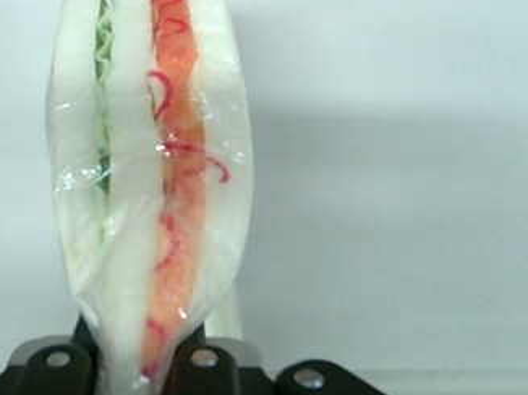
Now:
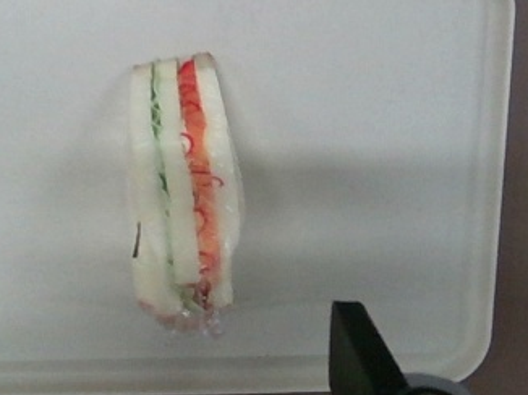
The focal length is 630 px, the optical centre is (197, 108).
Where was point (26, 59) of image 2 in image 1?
hidden
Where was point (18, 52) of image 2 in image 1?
hidden
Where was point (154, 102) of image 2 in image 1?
moved
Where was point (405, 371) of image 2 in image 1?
[498, 388]
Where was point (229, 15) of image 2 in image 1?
out of view
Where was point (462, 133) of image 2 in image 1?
out of view
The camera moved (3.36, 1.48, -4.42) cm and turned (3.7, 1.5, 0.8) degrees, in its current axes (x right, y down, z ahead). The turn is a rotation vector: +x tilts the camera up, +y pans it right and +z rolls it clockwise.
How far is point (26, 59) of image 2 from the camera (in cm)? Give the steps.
Match in image 1: hidden, so can't triangulate
Depth: about 35.8 cm
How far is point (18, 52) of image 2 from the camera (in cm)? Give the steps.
Match in image 1: hidden, so can't triangulate
Depth: about 35.7 cm
